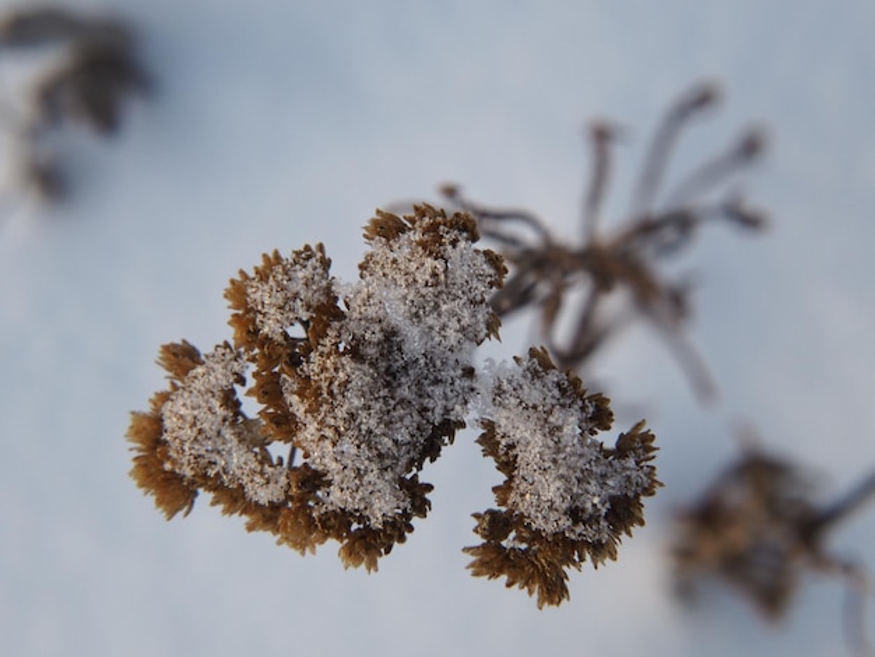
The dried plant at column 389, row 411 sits 9.0 cm from the camera.
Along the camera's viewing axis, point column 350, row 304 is 9.2 cm out.
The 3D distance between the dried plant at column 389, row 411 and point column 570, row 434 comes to 1.4 cm.
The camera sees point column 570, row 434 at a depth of 9.1 cm.
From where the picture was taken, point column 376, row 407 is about 9.0 cm away.
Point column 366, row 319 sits 9.1 cm from the camera.
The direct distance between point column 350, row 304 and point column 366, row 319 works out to 0.2 cm.
